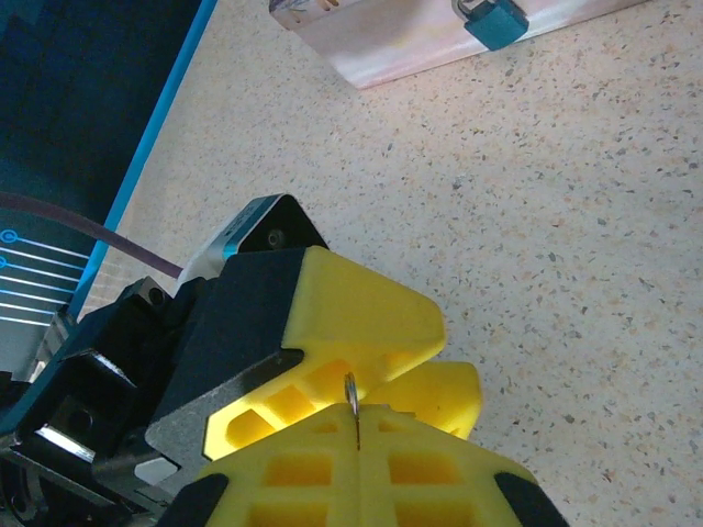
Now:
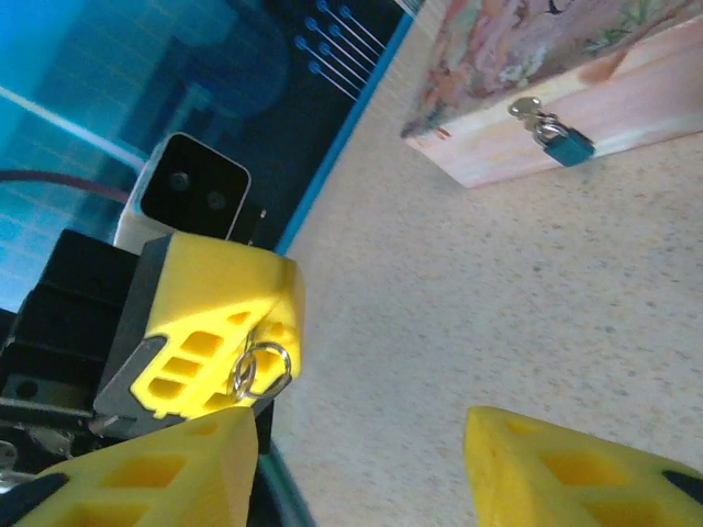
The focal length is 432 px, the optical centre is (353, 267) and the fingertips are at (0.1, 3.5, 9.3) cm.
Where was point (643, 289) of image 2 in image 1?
[591, 204]
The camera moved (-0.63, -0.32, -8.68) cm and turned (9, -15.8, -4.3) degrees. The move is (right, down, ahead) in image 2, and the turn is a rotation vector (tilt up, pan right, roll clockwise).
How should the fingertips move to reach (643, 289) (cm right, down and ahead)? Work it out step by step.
In image 1: (591, 204)
Lens distortion: small
With the camera's turn undone = (591, 204) rotated by (-9, 15.8, 4.3) degrees = (779, 293)
Parallax in x = 779 - 643 = 136 px
Pixels from centre = 779 - 353 = 426 px
Depth = (focal length × move right - pixels from centre × move ahead) / parallax = (432 × (-0.63) - 426 × (-8.68)) / 136 = (-272.16 - (-3697.68)) / 136 = 3425.52 / 136 = 25.2 cm
Right of the camera ≈ 17.2 cm
Down from the camera ≈ 1.3 cm
From the fingertips = (right, down, depth) - fingertips = (17.2, 1.3, 25.2) - (0.1, 3.5, 9.3) = (17.1, -2.2, 15.9) cm
Between the fingers? no
